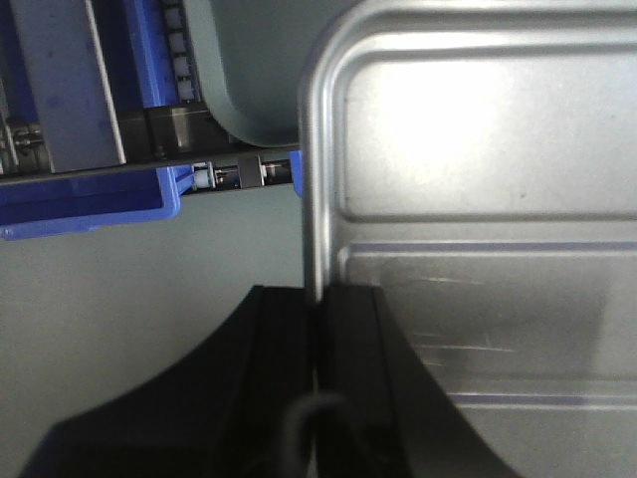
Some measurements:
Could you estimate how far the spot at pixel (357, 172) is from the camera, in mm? 118 mm
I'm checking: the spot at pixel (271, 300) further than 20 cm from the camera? No
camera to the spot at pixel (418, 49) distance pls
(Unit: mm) 110 mm
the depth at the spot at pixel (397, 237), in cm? 12.3 cm
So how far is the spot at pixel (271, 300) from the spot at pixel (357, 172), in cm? 3.7 cm
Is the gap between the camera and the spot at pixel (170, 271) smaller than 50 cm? No
